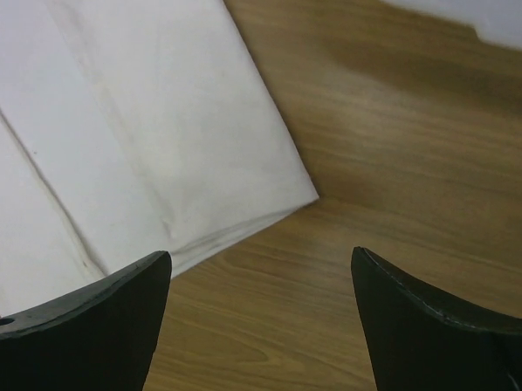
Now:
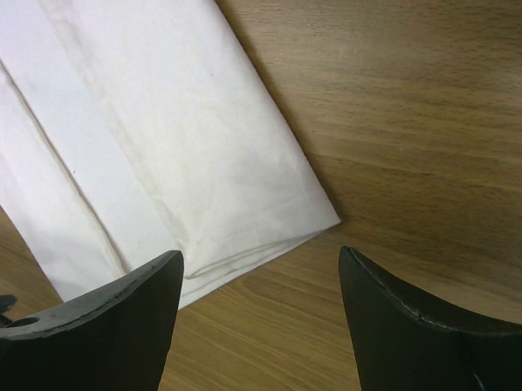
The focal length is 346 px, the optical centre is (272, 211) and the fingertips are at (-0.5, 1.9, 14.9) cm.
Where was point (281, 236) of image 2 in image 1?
[266, 212]
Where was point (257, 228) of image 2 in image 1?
[246, 206]
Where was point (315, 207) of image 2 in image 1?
[299, 187]
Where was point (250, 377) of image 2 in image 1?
[217, 347]
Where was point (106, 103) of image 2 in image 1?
[101, 87]
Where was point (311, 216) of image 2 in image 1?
[294, 195]
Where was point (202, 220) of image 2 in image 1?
[192, 201]
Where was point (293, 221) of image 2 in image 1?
[278, 199]
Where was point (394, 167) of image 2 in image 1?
[371, 159]
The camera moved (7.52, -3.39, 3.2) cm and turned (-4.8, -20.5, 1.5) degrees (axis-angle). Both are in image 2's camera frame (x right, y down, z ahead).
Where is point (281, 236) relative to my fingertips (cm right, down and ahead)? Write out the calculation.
Same point in image 1: (266, 212)
Lens distortion: small
Without the rotation = (266, 212) rotated by (4.8, 20.5, -1.5) degrees = (394, 180)
Parallax in x = 394 - 281 = 113 px
Pixels from centre = 394 - 272 = 122 px
Depth = (focal length × move right - pixels from centre × move ahead) / parallax = (346 × 7.52 - 122 × 3.2) / 113 = (2601.92 - 390.4) / 113 = 2211.52 / 113 = 19.6 cm
Right of the camera = (x - centre x) × depth / focal length = (281 - 272) × 19.6 / 346 = 0.5 cm
Down from the camera = (y - centre y) × depth / focal length = (236 - 211) × 19.6 / 346 = 1.4 cm
From the fingertips = (right, down, depth) - fingertips = (0.5, 1.4, 19.6) - (-0.5, 1.9, 14.9) = (1.0, -0.5, 4.7) cm
Between the fingers? no
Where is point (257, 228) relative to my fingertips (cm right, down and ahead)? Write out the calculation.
Same point in image 1: (246, 206)
Lens distortion: small
Without the rotation = (246, 206) rotated by (4.8, 20.5, -1.5) degrees = (372, 175)
Parallax in x = 372 - 257 = 115 px
Pixels from centre = 372 - 272 = 100 px
Depth = (focal length × move right - pixels from centre × move ahead) / parallax = (346 × 7.52 - 100 × 3.2) / 115 = (2601.92 - 320) / 115 = 2281.92 / 115 = 19.8 cm
Right of the camera = (x - centre x) × depth / focal length = (257 - 272) × 19.8 / 346 = -0.9 cm
Down from the camera = (y - centre y) × depth / focal length = (228 - 211) × 19.8 / 346 = 1.0 cm
From the fingertips = (right, down, depth) - fingertips = (-0.9, 1.0, 19.8) - (-0.5, 1.9, 14.9) = (-0.4, -0.9, 4.9) cm
Between the fingers? no
